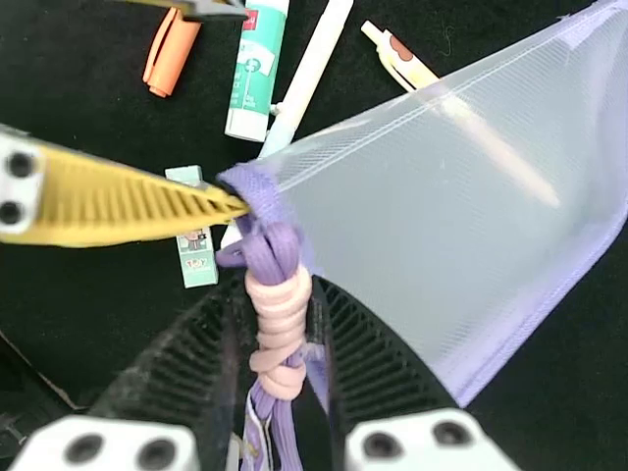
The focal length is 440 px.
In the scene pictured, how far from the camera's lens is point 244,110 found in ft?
0.706

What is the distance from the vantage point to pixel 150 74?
0.215 meters

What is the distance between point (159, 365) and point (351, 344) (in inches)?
1.66

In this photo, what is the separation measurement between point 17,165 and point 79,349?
17.3 centimetres

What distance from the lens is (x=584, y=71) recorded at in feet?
0.778

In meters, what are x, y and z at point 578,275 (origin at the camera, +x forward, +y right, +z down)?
(0.253, 0.153, 0.026)

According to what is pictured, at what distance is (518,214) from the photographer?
241 mm

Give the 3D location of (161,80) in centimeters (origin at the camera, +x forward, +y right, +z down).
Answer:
(21.4, -7.0, -7.1)

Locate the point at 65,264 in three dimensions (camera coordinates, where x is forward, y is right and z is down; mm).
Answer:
(229, -124, 18)

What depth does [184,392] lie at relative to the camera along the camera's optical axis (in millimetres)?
88

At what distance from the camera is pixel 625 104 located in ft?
0.796

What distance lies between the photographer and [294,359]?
12.4 cm

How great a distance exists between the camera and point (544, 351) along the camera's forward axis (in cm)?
26.7

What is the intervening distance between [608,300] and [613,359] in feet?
0.126

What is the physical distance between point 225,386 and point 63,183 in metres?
0.057

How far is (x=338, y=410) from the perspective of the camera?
3.47 inches
